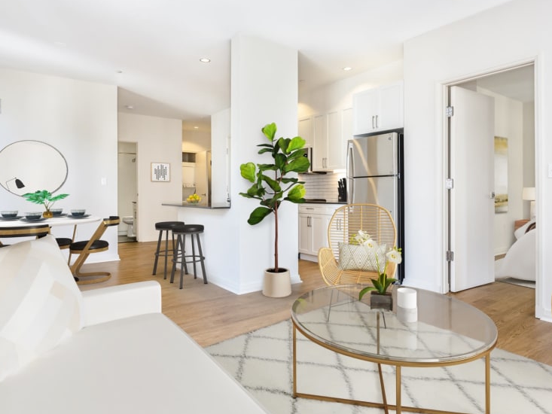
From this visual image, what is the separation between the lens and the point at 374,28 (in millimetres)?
3553

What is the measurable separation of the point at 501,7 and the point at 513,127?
11.2ft

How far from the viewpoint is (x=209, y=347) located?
2441mm

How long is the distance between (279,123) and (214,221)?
4.51 ft

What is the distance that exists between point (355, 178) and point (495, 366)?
2.64 m

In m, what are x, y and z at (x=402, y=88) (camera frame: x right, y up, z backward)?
(1.47, 1.38, -4.03)

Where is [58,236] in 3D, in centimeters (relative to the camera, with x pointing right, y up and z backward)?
(-310, -41, -519)

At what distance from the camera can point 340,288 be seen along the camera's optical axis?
2223 millimetres

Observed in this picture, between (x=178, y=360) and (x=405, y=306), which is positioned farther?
(x=405, y=306)

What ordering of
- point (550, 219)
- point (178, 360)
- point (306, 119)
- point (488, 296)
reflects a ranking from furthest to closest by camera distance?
point (306, 119)
point (488, 296)
point (550, 219)
point (178, 360)

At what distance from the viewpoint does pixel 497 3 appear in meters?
3.00

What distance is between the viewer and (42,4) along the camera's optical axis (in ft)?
10.3

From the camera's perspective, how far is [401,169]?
12.9 feet

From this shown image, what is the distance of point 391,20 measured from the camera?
3374 mm

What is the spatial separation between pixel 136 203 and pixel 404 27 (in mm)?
6438

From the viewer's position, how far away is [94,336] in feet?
4.82

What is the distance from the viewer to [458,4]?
303cm

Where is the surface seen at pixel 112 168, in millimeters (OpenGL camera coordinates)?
(-2582, 624, -5693)

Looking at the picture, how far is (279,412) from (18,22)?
13.7 feet

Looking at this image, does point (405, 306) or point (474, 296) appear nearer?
point (405, 306)

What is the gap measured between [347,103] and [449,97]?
5.72 feet

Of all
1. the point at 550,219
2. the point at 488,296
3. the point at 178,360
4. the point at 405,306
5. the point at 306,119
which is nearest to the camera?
the point at 178,360

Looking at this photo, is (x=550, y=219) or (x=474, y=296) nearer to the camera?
(x=550, y=219)
